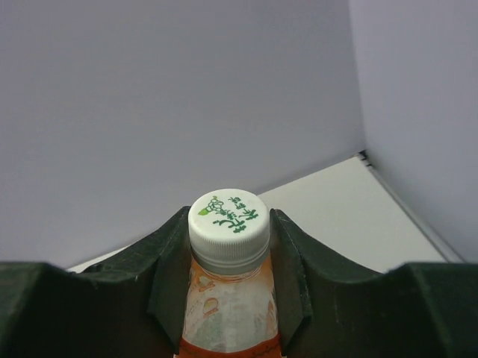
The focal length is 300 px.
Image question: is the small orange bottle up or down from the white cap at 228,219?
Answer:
down
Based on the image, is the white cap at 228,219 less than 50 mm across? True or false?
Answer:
True
